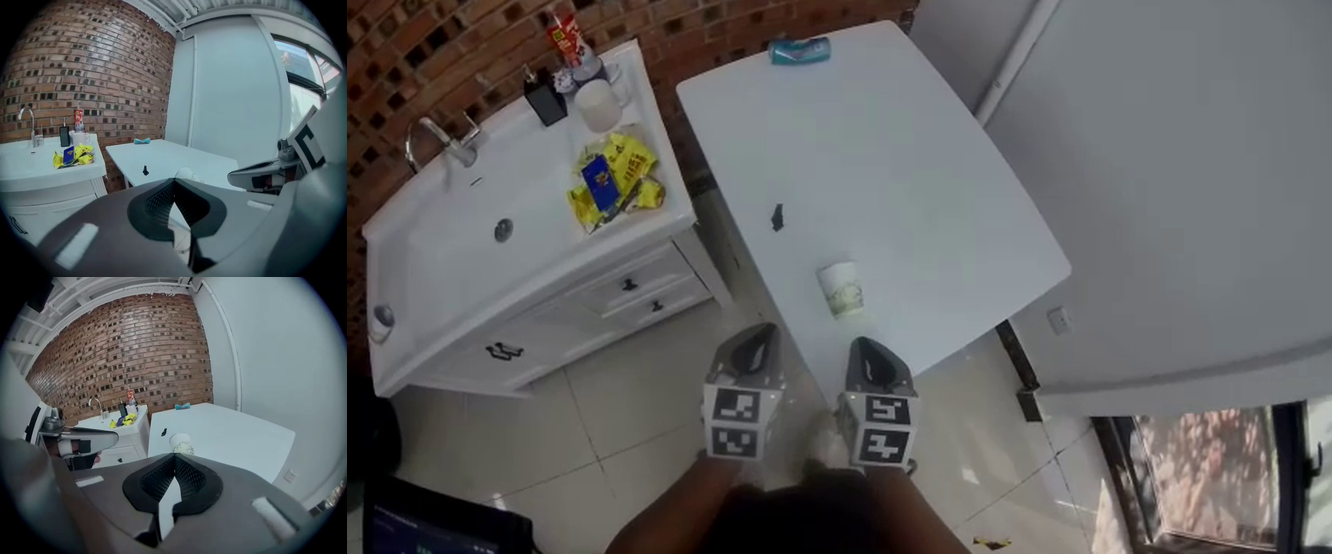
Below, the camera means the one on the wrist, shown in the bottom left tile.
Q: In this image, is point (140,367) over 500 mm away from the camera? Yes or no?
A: Yes.
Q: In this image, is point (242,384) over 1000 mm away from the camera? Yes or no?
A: No.
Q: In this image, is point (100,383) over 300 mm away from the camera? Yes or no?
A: Yes.
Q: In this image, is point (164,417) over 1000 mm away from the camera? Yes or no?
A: No.
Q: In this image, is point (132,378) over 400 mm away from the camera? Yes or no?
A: Yes.
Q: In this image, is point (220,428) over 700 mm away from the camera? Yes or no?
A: No.
